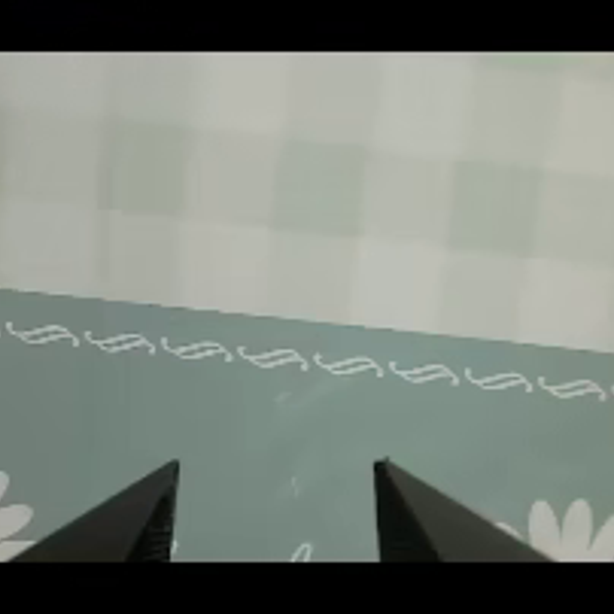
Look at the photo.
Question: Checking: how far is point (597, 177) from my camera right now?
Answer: 13.0 inches.

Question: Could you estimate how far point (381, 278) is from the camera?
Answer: 12.8 inches.

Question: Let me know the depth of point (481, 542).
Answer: 5.5 inches.

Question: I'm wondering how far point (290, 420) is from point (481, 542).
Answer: 7.5 inches.

